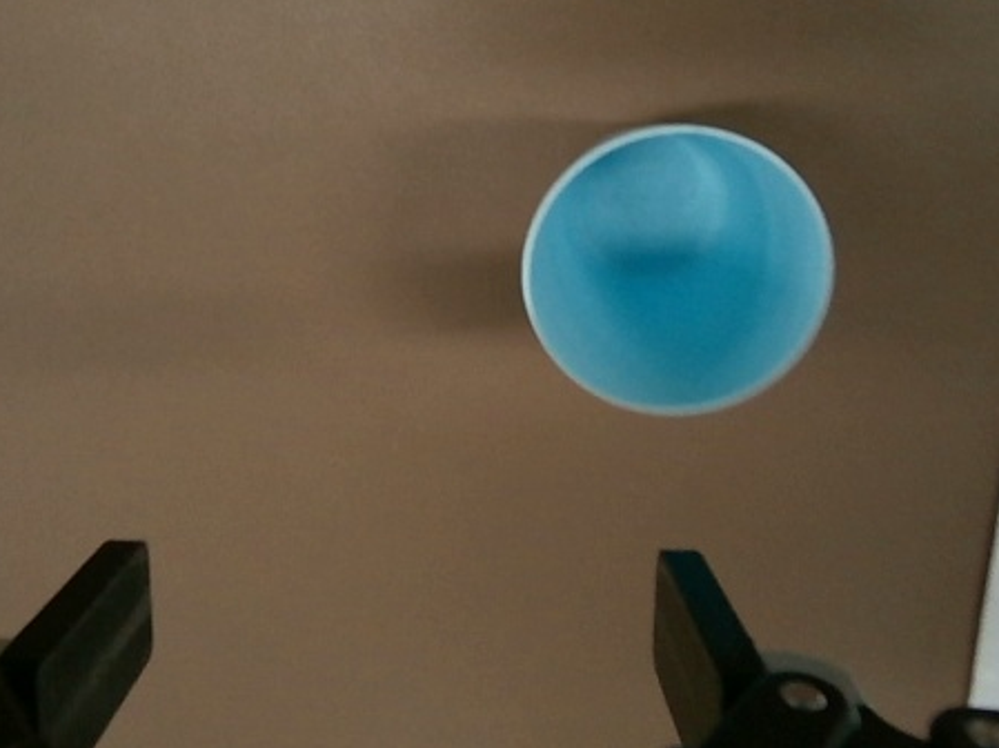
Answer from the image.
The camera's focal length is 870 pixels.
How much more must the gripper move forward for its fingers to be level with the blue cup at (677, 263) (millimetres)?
141mm more.
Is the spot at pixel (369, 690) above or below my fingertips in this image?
In the image, the spot at pixel (369, 690) is below the fingertips.
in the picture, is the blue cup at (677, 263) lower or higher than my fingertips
The blue cup at (677, 263) is higher in the picture.
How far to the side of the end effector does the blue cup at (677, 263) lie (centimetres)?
I'd say 8.6cm right.
